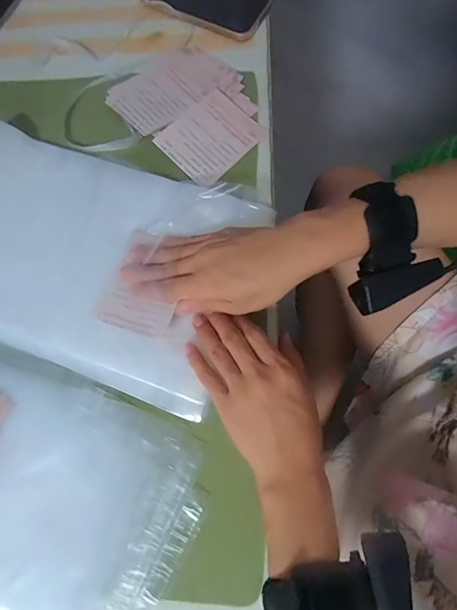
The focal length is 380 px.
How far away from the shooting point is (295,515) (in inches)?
10.38

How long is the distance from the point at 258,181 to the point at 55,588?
39.8cm

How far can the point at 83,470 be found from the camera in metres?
0.31

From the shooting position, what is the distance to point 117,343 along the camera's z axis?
0.34 meters

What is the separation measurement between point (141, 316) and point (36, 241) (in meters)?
0.14

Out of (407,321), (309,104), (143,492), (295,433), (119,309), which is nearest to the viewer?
(295,433)

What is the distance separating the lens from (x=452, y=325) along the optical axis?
42.3cm

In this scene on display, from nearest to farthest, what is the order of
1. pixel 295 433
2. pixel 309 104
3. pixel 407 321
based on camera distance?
pixel 295 433, pixel 407 321, pixel 309 104

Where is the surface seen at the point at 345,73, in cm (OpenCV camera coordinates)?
(34.2, -67.4, 109.6)

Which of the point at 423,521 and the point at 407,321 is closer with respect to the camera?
the point at 423,521

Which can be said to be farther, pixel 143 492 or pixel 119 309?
pixel 119 309

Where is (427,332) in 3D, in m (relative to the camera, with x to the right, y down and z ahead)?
(0.228, 0.032, 0.430)

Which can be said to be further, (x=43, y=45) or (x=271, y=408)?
(x=43, y=45)

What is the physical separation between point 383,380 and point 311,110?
1025 millimetres

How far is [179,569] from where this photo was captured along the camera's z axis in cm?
29.6

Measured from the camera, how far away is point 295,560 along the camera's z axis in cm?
25.1

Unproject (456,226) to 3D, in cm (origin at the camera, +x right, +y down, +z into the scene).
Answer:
(18.1, -6.2, 29.8)

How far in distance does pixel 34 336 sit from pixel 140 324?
0.342 feet

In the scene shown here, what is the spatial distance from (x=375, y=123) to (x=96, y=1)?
0.96 metres

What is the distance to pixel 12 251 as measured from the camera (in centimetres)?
38.2

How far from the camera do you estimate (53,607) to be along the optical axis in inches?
11.33

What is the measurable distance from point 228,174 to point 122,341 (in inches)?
8.05

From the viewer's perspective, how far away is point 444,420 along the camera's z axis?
0.35 meters
